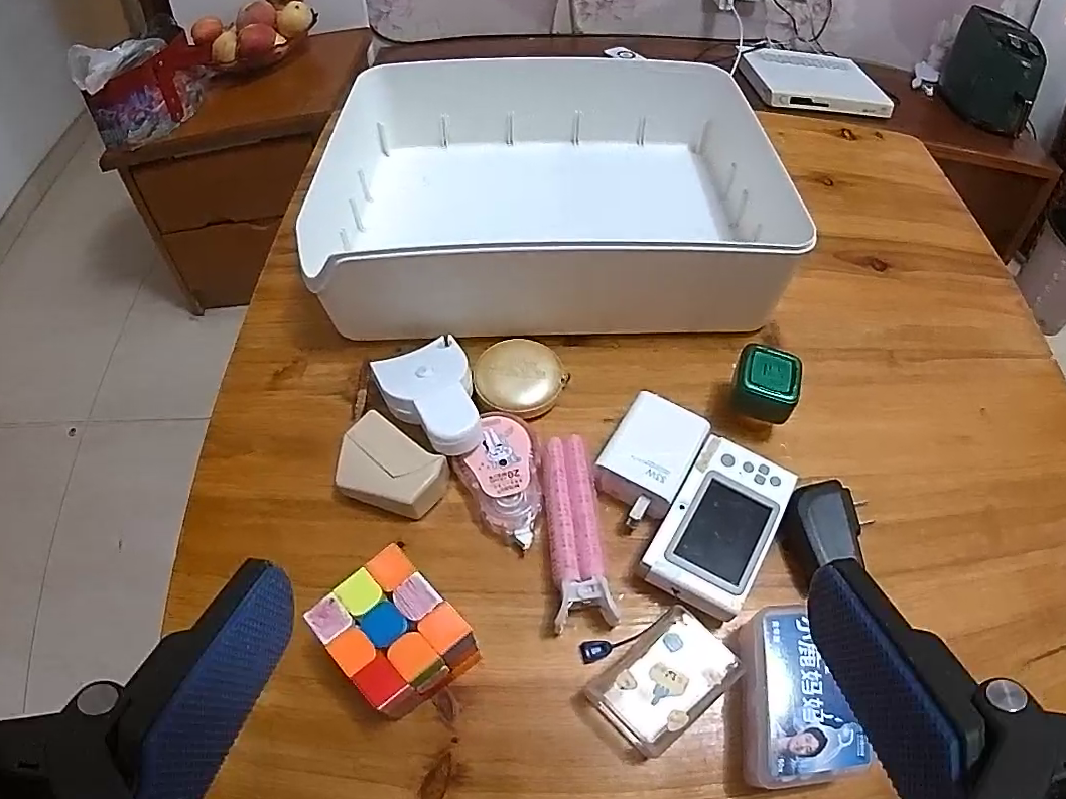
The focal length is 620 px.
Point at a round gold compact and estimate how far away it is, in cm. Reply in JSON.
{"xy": [522, 375], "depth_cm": 35.6}
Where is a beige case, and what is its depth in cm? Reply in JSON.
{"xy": [386, 465], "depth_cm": 31.3}
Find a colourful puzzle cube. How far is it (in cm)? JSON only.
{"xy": [391, 637], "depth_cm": 23.6}
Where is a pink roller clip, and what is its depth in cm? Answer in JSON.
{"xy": [574, 521], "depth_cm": 30.1}
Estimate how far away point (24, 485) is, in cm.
100.7
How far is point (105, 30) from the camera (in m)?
1.81
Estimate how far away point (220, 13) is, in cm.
103.1
